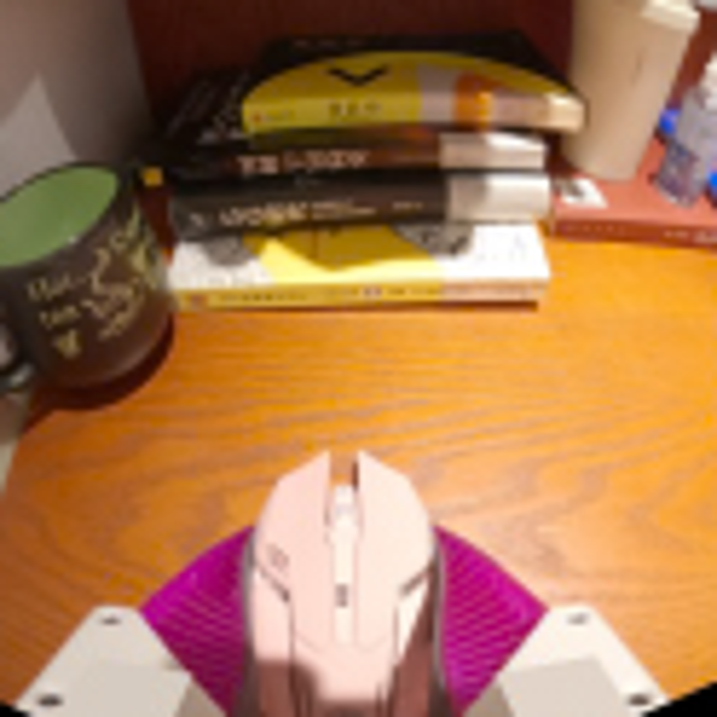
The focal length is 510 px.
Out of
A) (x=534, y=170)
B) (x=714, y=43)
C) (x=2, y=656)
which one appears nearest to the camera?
(x=2, y=656)

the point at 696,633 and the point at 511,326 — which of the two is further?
the point at 511,326

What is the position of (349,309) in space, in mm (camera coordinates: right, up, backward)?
(-5, 27, -280)

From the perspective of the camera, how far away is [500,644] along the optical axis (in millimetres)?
93

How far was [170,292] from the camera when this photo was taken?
0.810ft

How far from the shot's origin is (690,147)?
10.83 inches

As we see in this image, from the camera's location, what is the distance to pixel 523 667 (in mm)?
80

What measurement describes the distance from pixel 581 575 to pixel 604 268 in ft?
0.66

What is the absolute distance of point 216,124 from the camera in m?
0.28

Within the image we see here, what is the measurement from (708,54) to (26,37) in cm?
56.1

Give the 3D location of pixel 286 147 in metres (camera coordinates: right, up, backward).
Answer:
(-0.039, 0.117, -0.261)

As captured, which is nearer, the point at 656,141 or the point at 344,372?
the point at 344,372

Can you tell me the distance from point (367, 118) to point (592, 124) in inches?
6.50

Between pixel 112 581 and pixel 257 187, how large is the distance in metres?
0.21

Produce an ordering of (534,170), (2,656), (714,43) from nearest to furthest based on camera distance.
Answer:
(2,656), (534,170), (714,43)

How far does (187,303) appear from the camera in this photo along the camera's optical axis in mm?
274

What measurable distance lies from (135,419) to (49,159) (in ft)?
0.57

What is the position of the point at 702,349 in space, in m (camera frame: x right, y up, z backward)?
(0.215, 0.003, -0.261)

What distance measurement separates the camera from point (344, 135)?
262mm

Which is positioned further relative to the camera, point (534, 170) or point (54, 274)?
point (534, 170)

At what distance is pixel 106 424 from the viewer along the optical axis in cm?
23.4

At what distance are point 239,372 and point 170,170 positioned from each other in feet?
0.41

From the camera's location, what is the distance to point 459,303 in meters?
0.28
